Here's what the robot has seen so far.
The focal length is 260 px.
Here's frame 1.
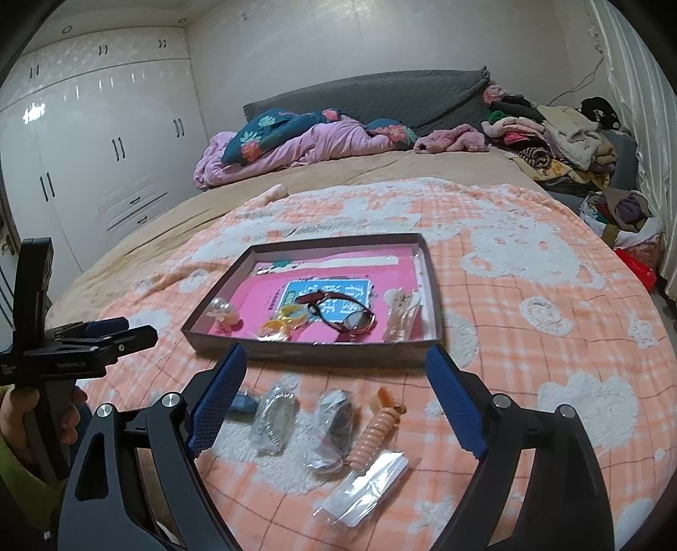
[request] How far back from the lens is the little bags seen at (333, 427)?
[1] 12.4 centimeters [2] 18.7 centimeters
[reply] [2] 18.7 centimeters
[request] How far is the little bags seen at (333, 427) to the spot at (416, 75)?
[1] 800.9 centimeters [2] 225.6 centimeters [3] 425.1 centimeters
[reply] [2] 225.6 centimeters
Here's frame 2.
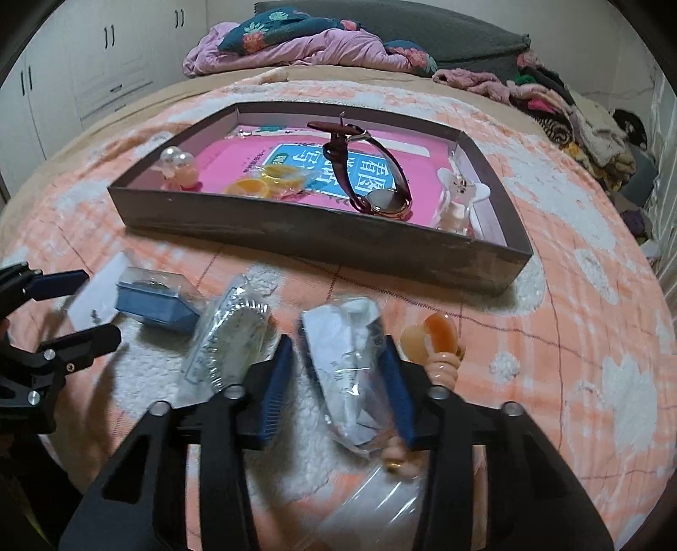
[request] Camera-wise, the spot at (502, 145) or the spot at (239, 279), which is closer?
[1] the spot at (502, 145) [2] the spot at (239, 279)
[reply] [2] the spot at (239, 279)
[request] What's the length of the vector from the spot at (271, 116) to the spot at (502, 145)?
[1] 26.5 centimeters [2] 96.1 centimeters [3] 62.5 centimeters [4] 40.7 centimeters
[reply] [4] 40.7 centimeters
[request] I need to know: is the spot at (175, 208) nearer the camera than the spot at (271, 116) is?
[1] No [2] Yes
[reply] [2] Yes
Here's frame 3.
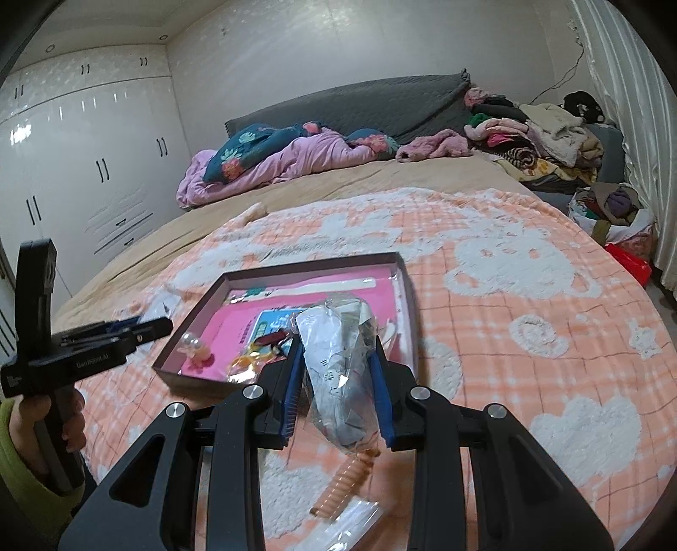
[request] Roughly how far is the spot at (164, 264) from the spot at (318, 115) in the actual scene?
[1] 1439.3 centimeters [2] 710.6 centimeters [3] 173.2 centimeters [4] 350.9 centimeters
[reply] [3] 173.2 centimeters
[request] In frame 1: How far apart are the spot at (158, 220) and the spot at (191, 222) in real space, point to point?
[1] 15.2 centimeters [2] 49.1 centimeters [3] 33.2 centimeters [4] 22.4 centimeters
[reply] [2] 49.1 centimeters
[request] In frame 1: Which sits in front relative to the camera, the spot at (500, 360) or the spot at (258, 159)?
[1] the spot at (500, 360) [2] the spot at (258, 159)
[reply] [1] the spot at (500, 360)
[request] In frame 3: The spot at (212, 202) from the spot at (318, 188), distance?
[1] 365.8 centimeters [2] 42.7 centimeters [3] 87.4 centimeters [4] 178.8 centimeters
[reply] [3] 87.4 centimeters
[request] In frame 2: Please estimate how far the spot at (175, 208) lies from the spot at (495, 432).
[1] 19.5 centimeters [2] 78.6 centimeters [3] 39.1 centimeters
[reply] [1] 19.5 centimeters
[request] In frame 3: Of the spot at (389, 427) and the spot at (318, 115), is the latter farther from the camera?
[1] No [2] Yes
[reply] [2] Yes
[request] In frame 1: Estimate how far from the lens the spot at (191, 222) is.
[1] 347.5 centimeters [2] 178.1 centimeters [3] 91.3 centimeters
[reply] [3] 91.3 centimeters
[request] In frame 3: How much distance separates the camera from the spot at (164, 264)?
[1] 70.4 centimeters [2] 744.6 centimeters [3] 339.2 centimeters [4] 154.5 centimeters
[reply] [1] 70.4 centimeters
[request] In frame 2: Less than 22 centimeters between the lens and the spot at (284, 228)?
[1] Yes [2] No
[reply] [1] Yes
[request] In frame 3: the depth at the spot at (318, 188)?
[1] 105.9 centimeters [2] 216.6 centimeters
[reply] [1] 105.9 centimeters
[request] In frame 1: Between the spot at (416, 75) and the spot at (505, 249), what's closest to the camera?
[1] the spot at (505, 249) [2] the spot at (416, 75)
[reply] [1] the spot at (505, 249)
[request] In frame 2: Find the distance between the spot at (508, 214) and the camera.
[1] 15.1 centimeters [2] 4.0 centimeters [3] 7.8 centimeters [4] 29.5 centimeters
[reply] [1] 15.1 centimeters
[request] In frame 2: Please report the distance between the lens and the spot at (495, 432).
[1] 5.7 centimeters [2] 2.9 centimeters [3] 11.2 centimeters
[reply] [1] 5.7 centimeters
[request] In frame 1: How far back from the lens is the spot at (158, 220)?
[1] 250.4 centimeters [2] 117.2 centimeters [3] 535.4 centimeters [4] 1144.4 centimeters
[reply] [2] 117.2 centimeters
